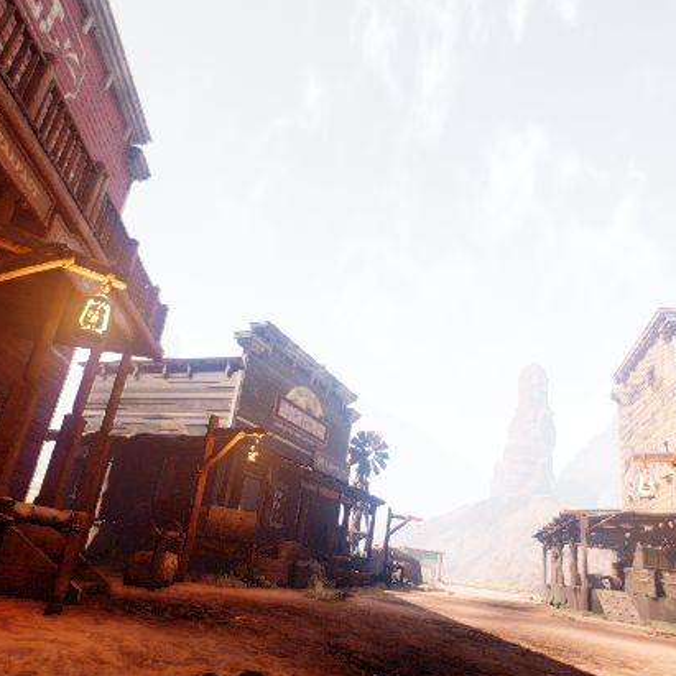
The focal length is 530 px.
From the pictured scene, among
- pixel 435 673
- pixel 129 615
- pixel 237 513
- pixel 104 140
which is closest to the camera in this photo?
pixel 435 673

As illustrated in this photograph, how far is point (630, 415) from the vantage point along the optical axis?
27.6m

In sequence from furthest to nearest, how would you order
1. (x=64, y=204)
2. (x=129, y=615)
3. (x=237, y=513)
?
(x=237, y=513) → (x=64, y=204) → (x=129, y=615)

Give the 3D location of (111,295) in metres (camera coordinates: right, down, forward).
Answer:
(-3.82, -0.68, 9.15)

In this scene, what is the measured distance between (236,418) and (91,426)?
6.67 m

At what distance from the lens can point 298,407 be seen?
74.8ft

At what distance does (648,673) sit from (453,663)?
2909mm

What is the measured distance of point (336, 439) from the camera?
26.0 meters

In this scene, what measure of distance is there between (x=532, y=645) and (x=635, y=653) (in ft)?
6.63

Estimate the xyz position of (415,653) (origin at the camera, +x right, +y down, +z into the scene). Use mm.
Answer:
(801, 3260, 5203)

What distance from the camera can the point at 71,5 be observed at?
1281 centimetres

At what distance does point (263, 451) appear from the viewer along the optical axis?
53.6ft

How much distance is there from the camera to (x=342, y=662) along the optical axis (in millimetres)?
4328

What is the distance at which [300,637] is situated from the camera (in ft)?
17.6

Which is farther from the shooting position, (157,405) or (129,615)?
(157,405)

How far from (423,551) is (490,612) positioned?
28.0m

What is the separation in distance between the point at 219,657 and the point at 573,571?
72.2 ft

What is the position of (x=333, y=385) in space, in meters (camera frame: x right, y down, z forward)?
(-0.19, 2.42, 25.50)

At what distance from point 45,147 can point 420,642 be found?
24.1ft

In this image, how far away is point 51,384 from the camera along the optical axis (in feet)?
47.3

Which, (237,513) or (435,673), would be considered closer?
(435,673)

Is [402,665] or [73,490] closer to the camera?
[402,665]

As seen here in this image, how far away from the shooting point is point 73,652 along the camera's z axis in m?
3.50
